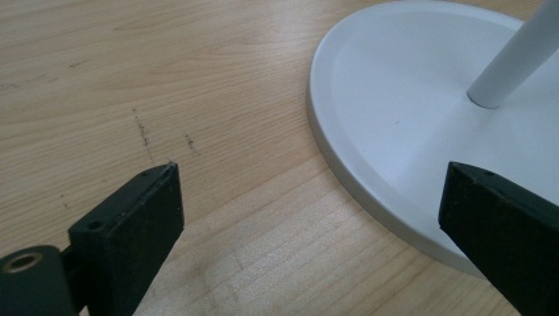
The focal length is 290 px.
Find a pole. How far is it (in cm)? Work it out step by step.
Location: (514, 59)
Opposite edges: (508, 43), (534, 69)
Size in pixels = √((534 - 508)² + (69 - 43)²) = 37 px
True size ≈ 1.8 cm
Distance = focal length · true size / size in pixels = 290 · 1.8 / 37 = 14.1 cm
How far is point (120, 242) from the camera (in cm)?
6.1
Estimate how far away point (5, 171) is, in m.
0.139
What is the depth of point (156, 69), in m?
0.184
